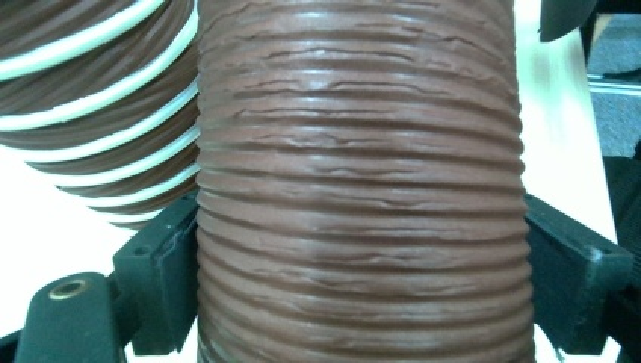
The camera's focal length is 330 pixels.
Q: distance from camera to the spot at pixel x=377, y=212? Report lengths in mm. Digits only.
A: 53
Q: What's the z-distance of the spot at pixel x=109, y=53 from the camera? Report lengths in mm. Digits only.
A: 87
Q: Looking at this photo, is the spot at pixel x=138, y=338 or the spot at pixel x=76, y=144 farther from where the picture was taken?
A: spot at pixel x=76, y=144
